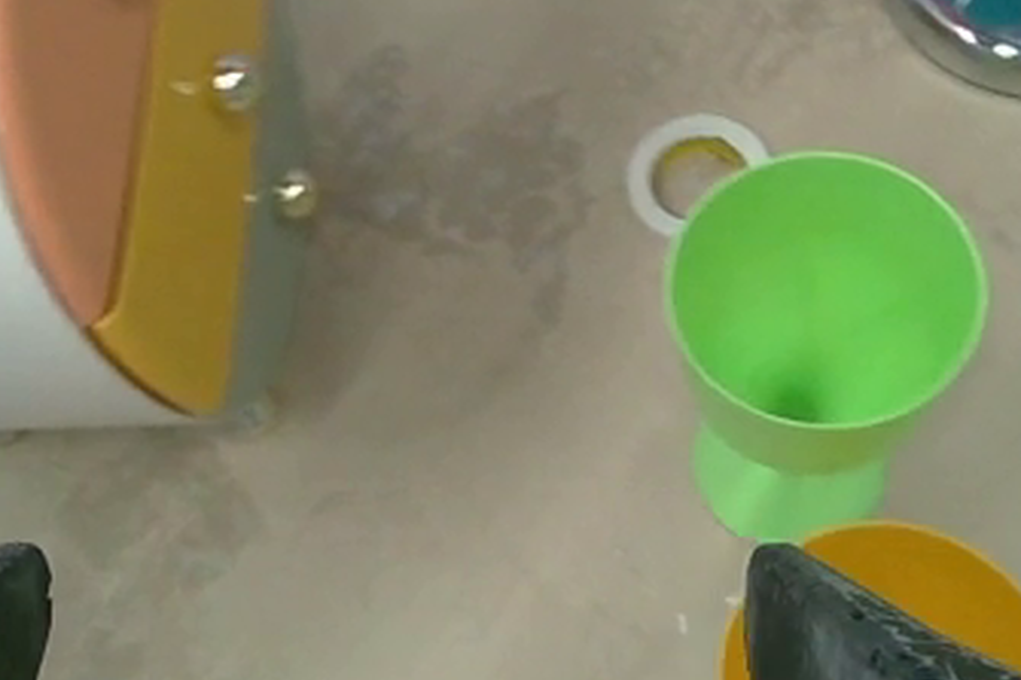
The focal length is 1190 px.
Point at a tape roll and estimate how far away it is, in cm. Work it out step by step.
Position in the image: (705, 138)
Endpoints: (632, 206), (737, 123)
Size in pixels = sqrt((737 - 632)**2 + (206 - 123)**2) = 134 px
Physical size ~ 5.9 cm
Distance from the camera = focal length * physical size / size in pixels = 1190 * 5.9 / 134 = 52.4 cm
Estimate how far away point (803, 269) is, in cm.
37.4
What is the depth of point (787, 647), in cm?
13.1
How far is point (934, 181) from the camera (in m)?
0.503
